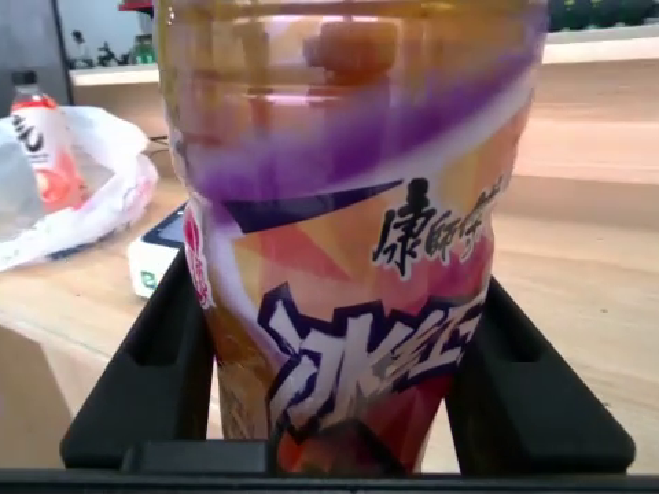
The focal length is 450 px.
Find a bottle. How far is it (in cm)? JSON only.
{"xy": [37, 117], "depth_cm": 59.7}
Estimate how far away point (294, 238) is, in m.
0.07
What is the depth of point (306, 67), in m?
0.05
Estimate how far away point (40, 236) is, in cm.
53.3
